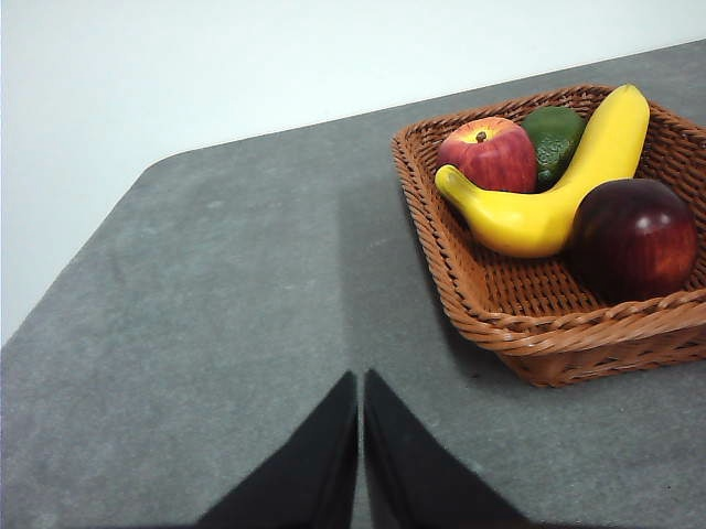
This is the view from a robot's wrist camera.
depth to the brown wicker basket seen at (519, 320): 21 cm
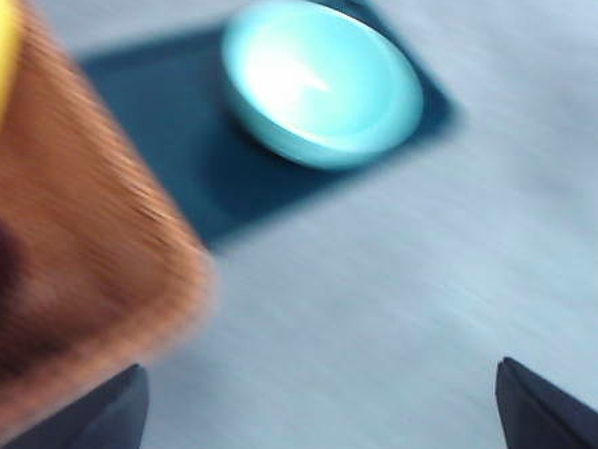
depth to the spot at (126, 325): 29 cm
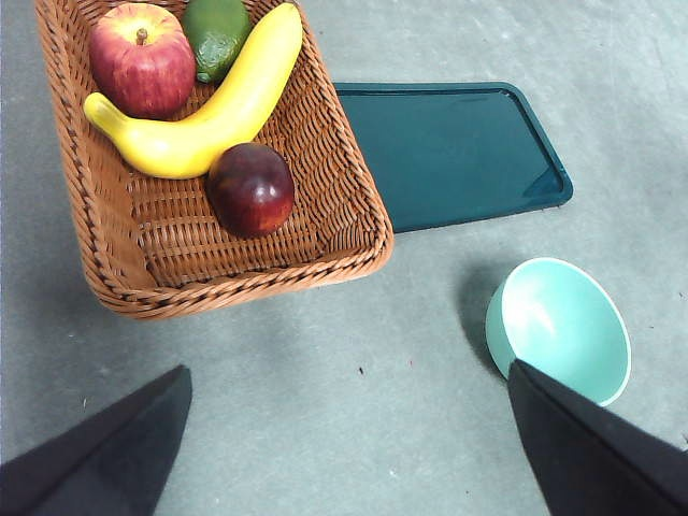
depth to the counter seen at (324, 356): 36 cm
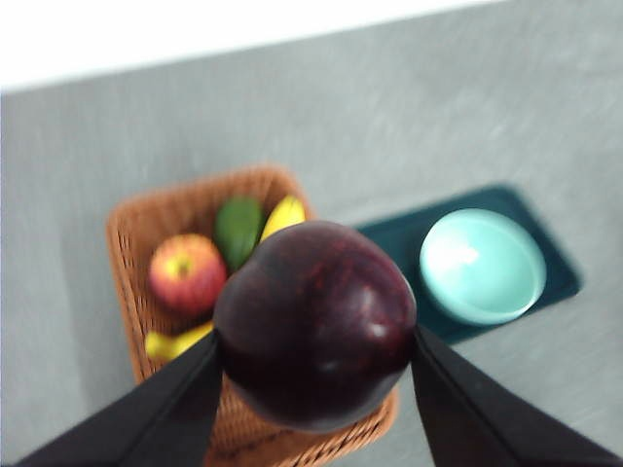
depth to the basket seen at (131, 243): 44 cm
